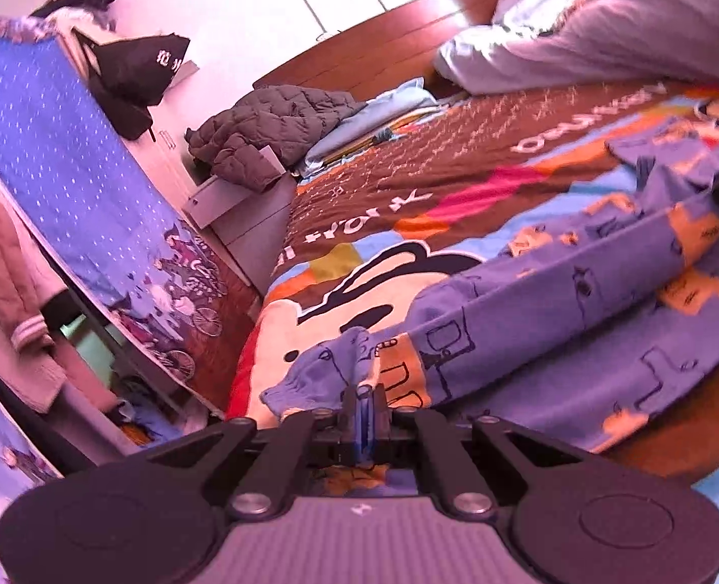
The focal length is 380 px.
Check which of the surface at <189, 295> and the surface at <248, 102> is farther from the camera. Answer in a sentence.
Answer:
Comparing how far the surface at <189, 295> and the surface at <248, 102> are from the camera, the farther is the surface at <248, 102>.
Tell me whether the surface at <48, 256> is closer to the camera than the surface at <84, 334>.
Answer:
yes
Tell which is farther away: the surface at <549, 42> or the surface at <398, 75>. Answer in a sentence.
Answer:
Of the pair the surface at <549, 42> and the surface at <398, 75>, the one farther out is the surface at <398, 75>.
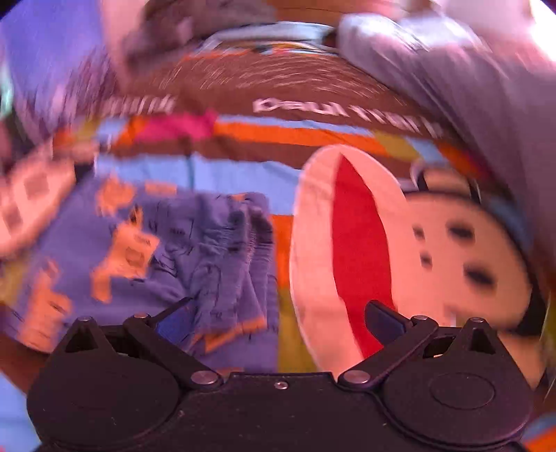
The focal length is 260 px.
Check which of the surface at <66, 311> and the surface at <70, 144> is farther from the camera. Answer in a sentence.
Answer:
Comparing how far the surface at <66, 311> and the surface at <70, 144> are from the camera, the farther is the surface at <70, 144>.
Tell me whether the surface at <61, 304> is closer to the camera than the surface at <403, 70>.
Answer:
yes
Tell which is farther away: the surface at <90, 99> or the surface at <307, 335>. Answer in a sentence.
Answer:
Of the pair the surface at <90, 99> and the surface at <307, 335>, the one farther out is the surface at <90, 99>.
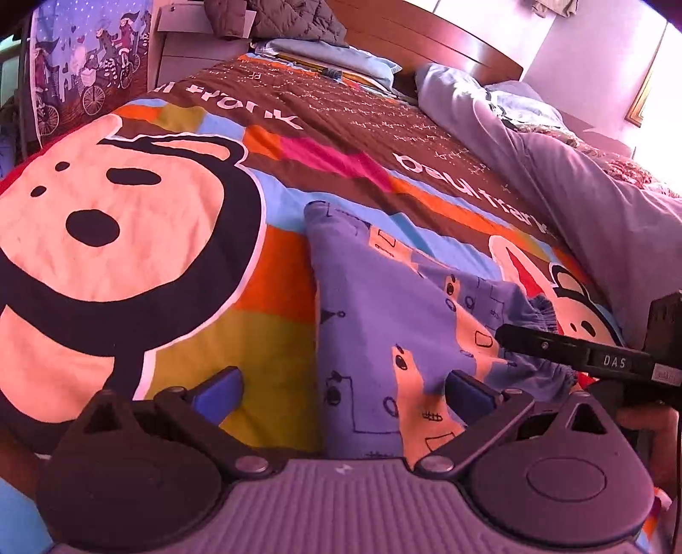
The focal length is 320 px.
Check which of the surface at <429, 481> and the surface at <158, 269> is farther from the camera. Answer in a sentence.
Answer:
Comparing how far the surface at <429, 481> and the surface at <158, 269> are from the camera, the farther is the surface at <158, 269>.
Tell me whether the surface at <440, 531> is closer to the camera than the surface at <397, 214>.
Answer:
yes
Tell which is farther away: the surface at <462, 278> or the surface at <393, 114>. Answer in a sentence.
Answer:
Of the pair the surface at <462, 278> and the surface at <393, 114>, the one farther out is the surface at <393, 114>.
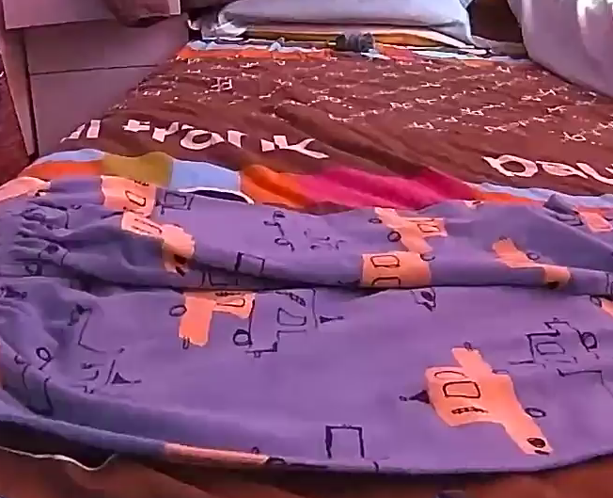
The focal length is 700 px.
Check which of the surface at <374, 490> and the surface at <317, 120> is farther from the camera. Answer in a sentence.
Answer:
Comparing how far the surface at <374, 490> and the surface at <317, 120> are from the camera, the farther is the surface at <317, 120>.
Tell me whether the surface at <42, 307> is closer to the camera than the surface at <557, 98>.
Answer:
yes
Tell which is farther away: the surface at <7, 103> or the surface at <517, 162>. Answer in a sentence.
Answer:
Of the pair the surface at <7, 103> and the surface at <517, 162>, the one farther out is the surface at <7, 103>.
